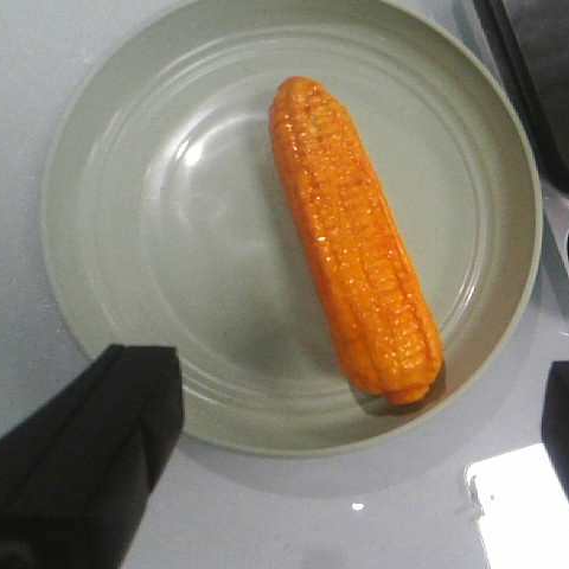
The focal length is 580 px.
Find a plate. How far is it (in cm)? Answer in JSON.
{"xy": [170, 240], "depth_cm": 24.5}
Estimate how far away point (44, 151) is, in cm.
25.4
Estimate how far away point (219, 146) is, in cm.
25.6
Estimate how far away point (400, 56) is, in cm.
27.0
